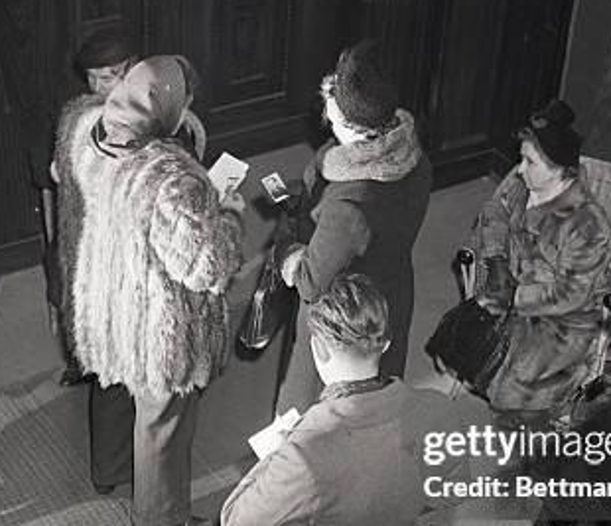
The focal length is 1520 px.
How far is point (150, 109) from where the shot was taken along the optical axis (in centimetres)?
434

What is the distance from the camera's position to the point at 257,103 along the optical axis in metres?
7.25

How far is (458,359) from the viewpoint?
529 centimetres

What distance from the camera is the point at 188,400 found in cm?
481

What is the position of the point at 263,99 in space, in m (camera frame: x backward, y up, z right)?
(-7.27, 0.78, -0.20)

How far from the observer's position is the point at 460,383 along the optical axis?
575cm

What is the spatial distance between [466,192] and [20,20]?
7.76 feet

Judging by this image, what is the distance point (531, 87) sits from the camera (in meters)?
7.14

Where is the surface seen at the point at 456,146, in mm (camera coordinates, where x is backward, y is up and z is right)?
(-7271, 555, 720)

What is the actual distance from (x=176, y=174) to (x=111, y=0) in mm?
2354

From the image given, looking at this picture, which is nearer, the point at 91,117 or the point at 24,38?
the point at 91,117

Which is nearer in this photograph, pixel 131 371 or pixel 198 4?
pixel 131 371

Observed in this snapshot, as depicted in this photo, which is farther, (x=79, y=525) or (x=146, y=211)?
(x=79, y=525)

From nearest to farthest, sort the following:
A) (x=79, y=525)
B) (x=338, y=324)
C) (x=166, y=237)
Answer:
(x=338, y=324), (x=166, y=237), (x=79, y=525)

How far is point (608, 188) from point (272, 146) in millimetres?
2213

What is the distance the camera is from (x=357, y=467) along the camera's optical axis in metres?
3.41

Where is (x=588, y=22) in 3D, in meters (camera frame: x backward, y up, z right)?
(-6.39, 1.01, 1.19)

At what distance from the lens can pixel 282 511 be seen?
11.2 ft

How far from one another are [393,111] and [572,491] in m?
1.29

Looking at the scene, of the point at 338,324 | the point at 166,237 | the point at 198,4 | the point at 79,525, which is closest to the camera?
the point at 338,324

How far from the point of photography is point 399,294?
16.2 feet

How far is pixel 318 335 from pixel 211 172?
4.42ft

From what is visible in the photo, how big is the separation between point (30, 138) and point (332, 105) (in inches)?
79.7
